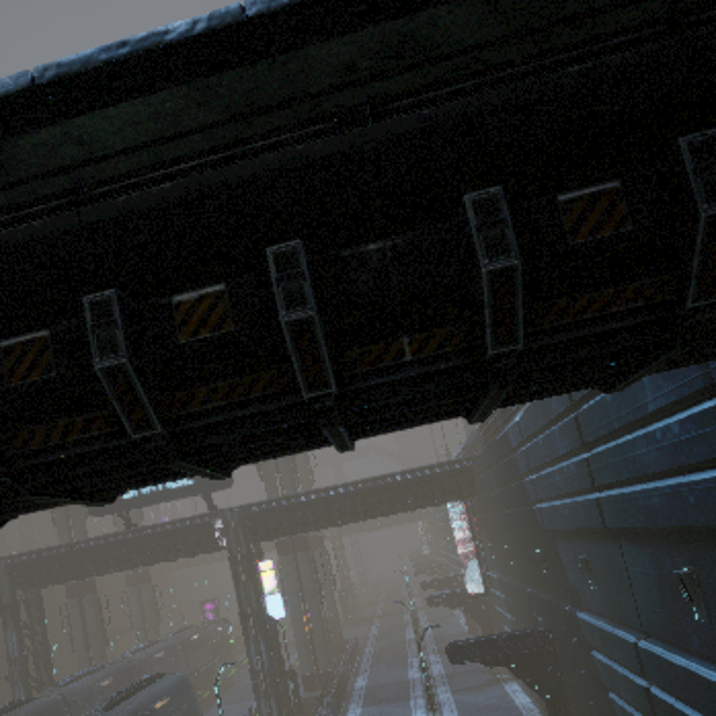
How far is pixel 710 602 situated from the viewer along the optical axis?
34.6ft

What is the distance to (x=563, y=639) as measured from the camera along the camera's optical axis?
20.5 meters

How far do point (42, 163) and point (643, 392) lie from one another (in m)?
9.75

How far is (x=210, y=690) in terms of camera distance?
51.2 meters

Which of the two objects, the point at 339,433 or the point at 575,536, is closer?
the point at 339,433

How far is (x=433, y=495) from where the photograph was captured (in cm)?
3354

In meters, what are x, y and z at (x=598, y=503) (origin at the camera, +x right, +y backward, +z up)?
(5.24, -14.70, -3.32)

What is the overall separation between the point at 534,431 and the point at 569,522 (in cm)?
297

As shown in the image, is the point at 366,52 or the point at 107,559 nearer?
the point at 366,52

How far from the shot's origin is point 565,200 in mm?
4662

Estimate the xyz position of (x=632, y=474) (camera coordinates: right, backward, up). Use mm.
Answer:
(4976, -12341, -2239)

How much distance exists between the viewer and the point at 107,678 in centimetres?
3592

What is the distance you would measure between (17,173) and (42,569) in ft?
114

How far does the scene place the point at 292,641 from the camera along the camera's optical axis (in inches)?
2914

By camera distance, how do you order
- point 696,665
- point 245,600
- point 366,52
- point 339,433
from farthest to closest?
point 245,600, point 696,665, point 339,433, point 366,52

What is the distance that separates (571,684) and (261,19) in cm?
2256

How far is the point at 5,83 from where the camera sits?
3.89 meters

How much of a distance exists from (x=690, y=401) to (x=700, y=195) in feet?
20.7

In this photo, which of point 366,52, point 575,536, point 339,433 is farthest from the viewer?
point 575,536

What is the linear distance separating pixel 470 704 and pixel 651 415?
25868mm

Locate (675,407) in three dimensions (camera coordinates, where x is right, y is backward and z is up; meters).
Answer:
(4.74, -10.41, -0.85)

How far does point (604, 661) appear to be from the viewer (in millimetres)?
16338
